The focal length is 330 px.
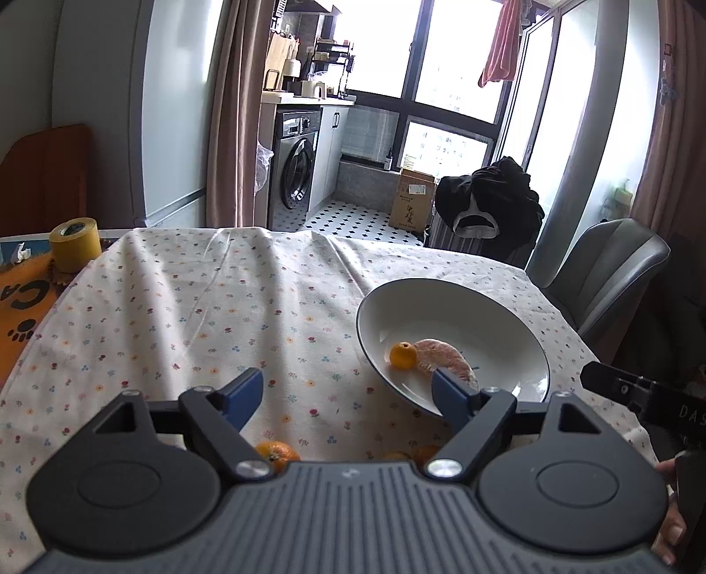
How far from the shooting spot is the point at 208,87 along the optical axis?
830mm

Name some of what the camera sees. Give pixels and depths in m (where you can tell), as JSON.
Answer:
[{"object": "wrapped pink pomelo wedge", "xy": [443, 360]}, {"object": "yellow tape roll", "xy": [75, 243], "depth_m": 0.306}, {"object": "orange mat", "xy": [26, 309]}, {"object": "white bowl", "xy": [471, 316], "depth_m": 0.350}]

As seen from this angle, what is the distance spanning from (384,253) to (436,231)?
2.803 feet

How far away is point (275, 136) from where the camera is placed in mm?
1394

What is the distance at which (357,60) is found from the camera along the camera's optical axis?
219.7cm

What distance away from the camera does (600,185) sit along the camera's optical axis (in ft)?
3.06

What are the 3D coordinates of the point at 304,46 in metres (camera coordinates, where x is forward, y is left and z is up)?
(2.072, 0.353, 1.999)

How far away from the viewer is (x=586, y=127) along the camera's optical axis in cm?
84.9

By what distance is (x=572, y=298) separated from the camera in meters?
1.02

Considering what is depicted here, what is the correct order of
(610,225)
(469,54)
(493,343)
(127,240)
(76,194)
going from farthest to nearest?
(469,54)
(610,225)
(76,194)
(127,240)
(493,343)

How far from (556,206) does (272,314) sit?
1.22m

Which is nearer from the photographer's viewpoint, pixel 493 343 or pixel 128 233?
pixel 493 343

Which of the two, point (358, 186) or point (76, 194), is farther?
point (358, 186)

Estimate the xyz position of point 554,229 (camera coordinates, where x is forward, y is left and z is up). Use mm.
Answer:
(1091, -817, 254)

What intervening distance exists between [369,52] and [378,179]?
3.645ft

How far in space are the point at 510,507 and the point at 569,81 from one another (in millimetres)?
1844

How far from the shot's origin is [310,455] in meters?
0.21

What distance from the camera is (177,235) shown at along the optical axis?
431mm
